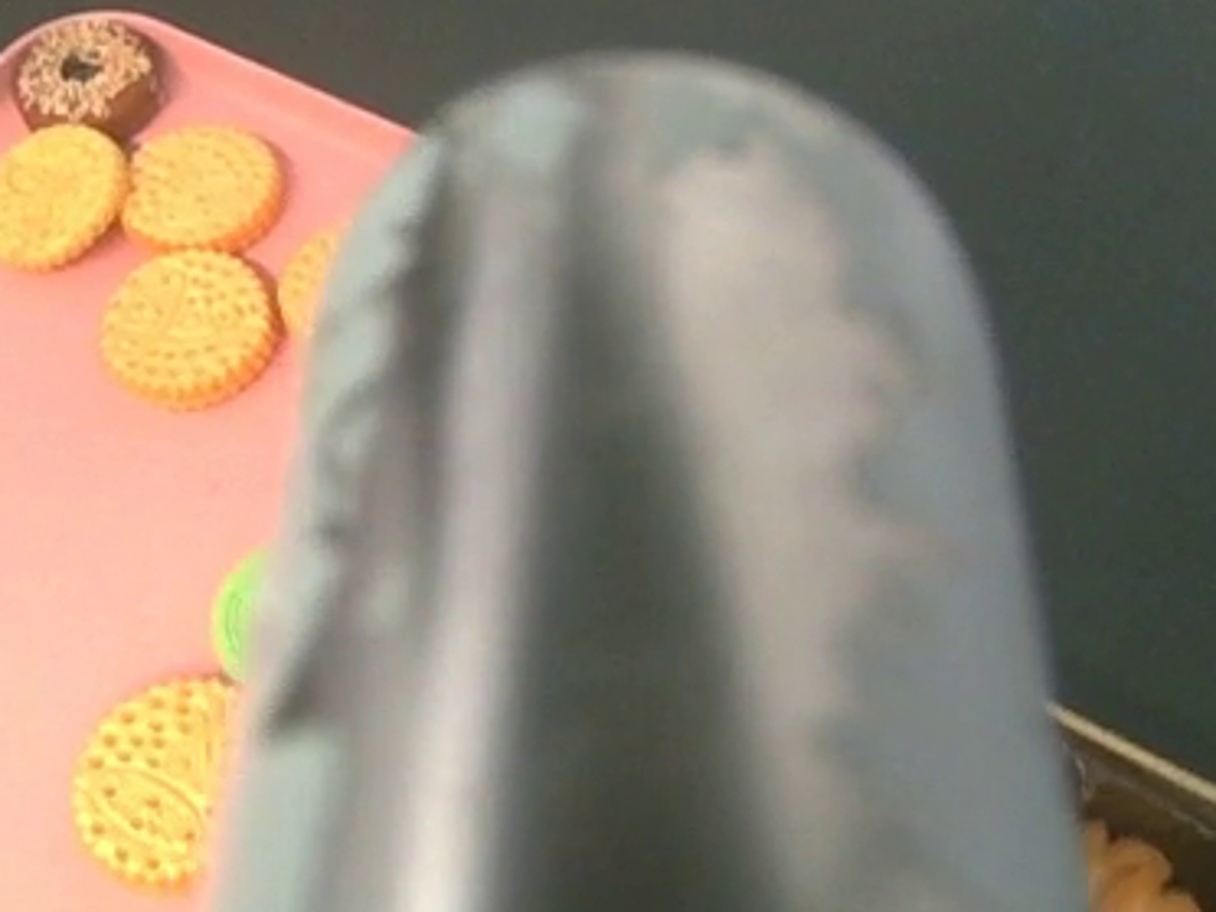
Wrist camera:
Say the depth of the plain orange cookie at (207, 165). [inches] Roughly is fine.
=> 16 inches
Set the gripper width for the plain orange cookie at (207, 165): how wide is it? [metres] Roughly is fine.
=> 0.04 metres
